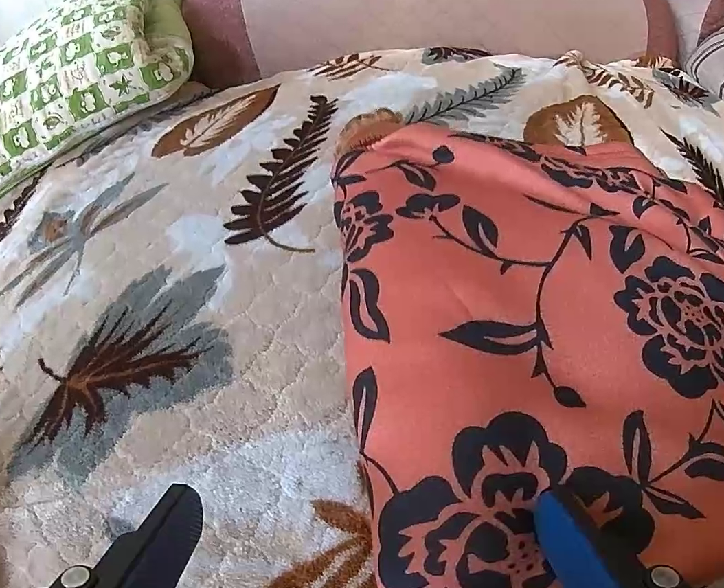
Compare the depth of the spot at pixel (637, 150) and the spot at pixel (632, 354). Which is farther?

spot at pixel (637, 150)

Is the distance from the camera to the spot at pixel (449, 461) greater than the distance to the spot at pixel (124, 440)? Answer yes or no.

no

Estimate the distance between the camera and the spot at pixel (12, 461). [cm] Round it. Just the number.

17

Pick the nearer of the spot at pixel (453, 347) and the spot at pixel (440, 148).

spot at pixel (453, 347)

Length of the straight line joining the spot at pixel (124, 440) and the spot at pixel (440, 148)? [cm] Round it. Just the number.

23

